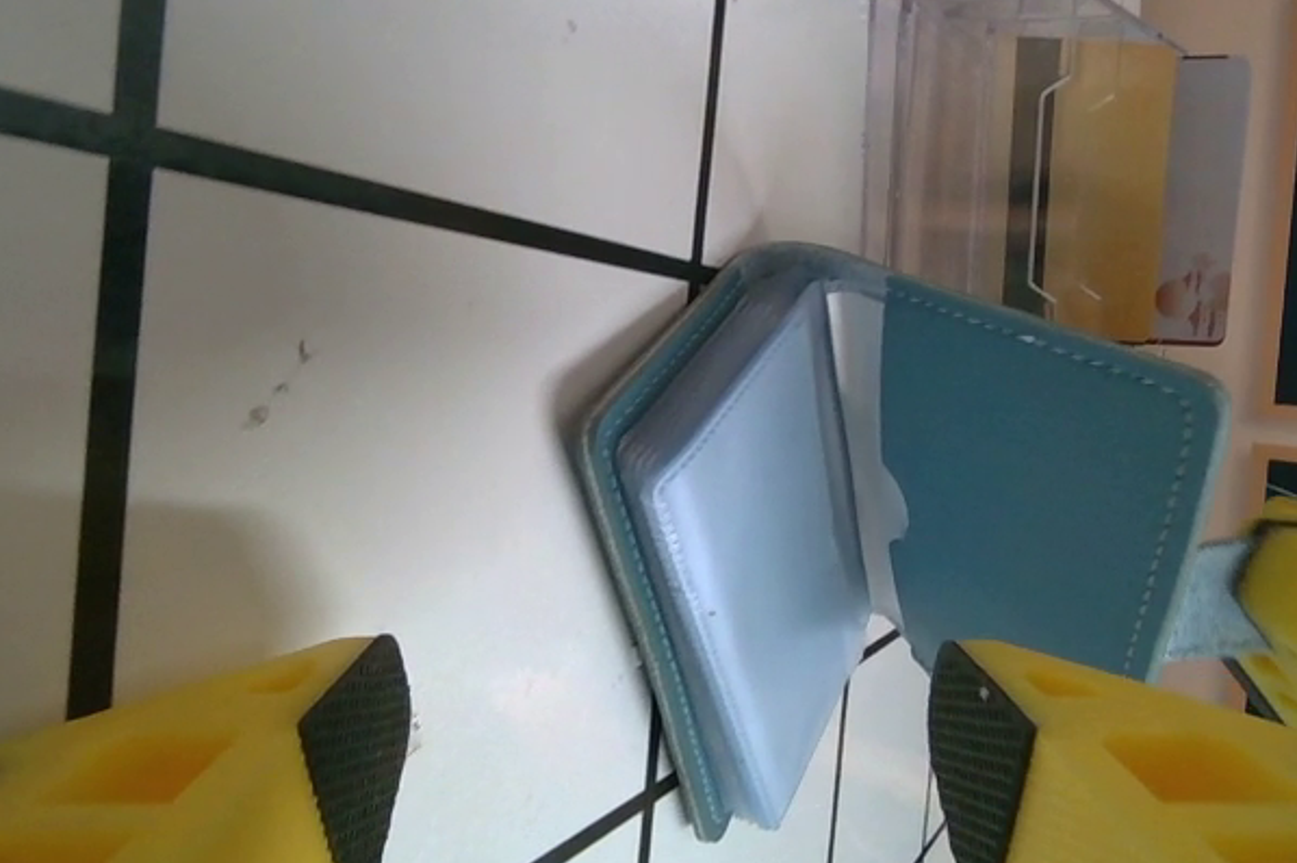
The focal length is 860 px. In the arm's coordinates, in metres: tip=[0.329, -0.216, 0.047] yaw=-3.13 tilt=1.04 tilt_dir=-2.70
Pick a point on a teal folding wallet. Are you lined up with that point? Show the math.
Teal folding wallet: at (1029, 491)
Where the gripper would land if lowered vertically: (430, 607)
Gap right in the picture ≈ 0.086 m
Gap up in the picture ≈ 0.006 m
Picture right, in the arm's axes = (cos(yaw), sin(yaw)) = (cos(-3.13), sin(-3.13)) = (-1.000, -0.012)
Picture up, in the arm's axes = (-sin(yaw), cos(yaw)) = (0.012, -1.000)
Move = gap right * picture right + gap up * picture up = 0.086 * (-1.000, -0.012) + 0.006 * (0.012, -1.000) = (-0.086, -0.007) m
Target = tip + move = (0.329, -0.216) + (-0.086, -0.007) = (0.243, -0.223) m
Length of the move = sqrt((-0.086)^2 + (-0.007)^2) = 0.086 m
Lined up (within 0.02 m)? 0.086 >= 0.02, so no
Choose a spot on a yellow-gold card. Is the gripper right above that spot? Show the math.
Yellow-gold card: at (1105, 170)
Where the gripper would land if lowered vertically: (430, 607)
Gap right in the picture ≈ 0.197 m
Gap up in the picture ≈ 0.075 m
Picture right, in the arm's axes = (cos(yaw), sin(yaw)) = (cos(-3.13), sin(-3.13)) = (-1.000, -0.012)
Picture up, in the arm's axes = (-sin(yaw), cos(yaw)) = (0.012, -1.000)
Move = gap right * picture right + gap up * picture up = 0.197 * (-1.000, -0.012) + 0.075 * (0.012, -1.000) = (-0.196, -0.077) m
Target = tip + move = (0.329, -0.216) + (-0.196, -0.077) = (0.133, -0.293) m
Length of the move = sqrt((-0.196)^2 + (-0.077)^2) = 0.211 m
Lined up (within 0.02 m)? 0.211 >= 0.02, so no
